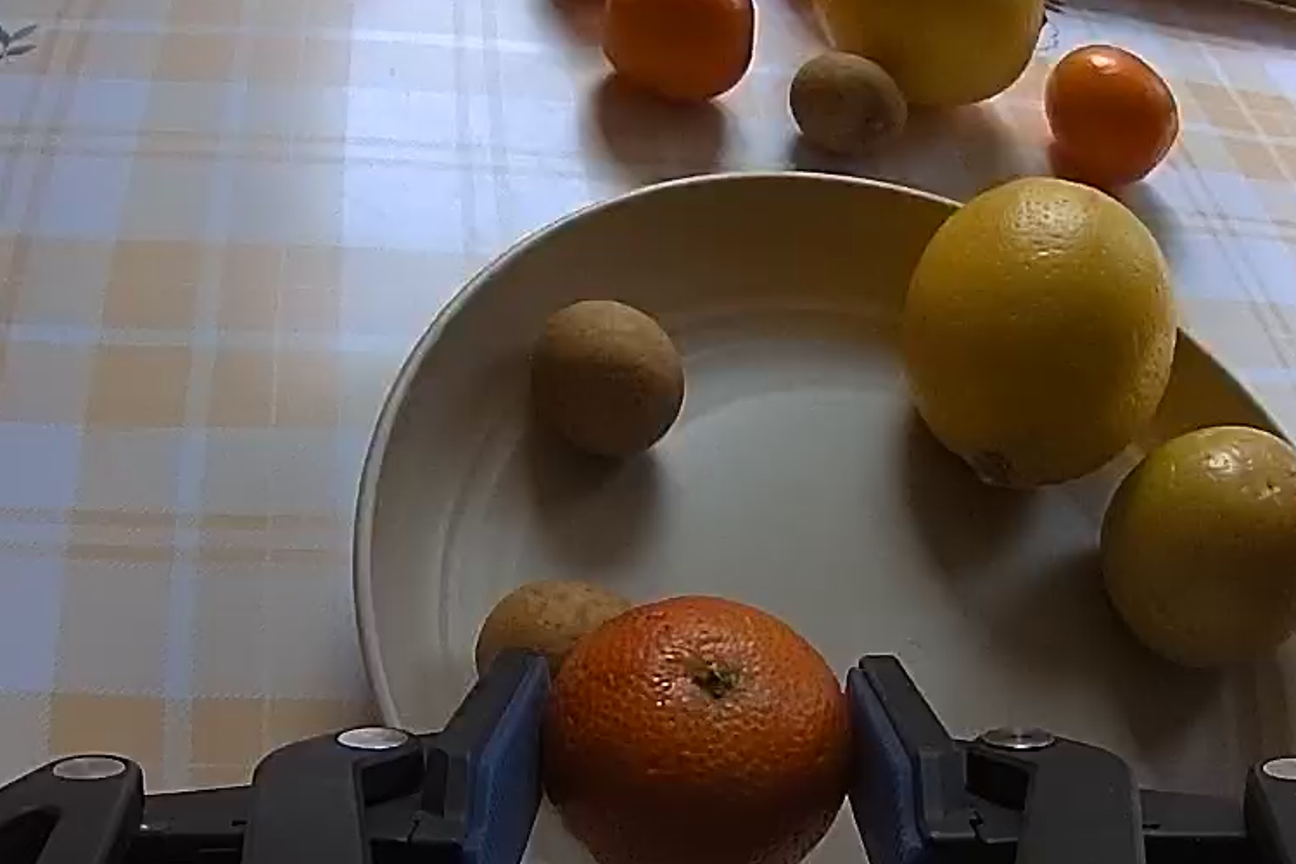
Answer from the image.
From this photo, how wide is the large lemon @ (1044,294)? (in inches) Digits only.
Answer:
2.1
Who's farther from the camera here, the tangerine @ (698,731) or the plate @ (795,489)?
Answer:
plate
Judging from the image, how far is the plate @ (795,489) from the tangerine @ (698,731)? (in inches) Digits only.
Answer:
4.8
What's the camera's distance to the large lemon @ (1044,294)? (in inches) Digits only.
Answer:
9.1
